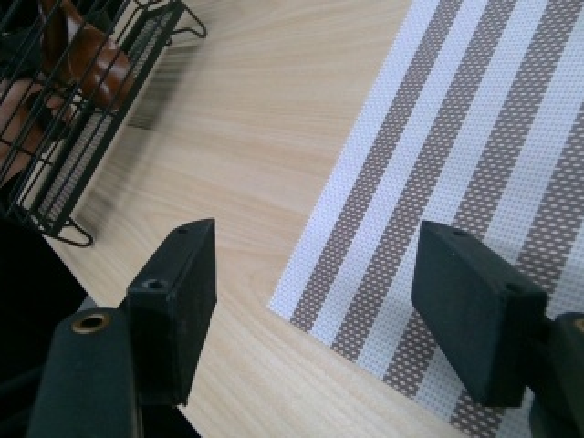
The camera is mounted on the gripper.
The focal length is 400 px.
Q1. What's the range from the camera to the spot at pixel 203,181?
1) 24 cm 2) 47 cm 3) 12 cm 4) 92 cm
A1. 1)

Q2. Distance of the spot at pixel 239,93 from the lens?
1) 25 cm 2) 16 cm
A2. 1)

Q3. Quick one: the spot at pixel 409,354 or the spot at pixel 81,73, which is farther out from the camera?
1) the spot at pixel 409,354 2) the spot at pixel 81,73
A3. 2)

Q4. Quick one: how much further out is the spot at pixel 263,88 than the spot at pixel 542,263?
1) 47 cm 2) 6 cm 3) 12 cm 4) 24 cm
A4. 3)

